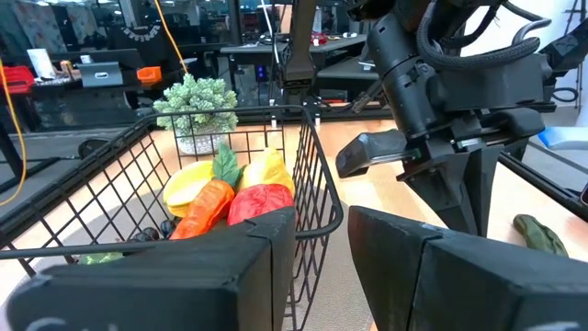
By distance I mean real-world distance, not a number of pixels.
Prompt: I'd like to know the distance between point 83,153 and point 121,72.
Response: About 1572 millimeters apart.

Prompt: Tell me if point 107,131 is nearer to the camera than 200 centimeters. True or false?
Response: False.

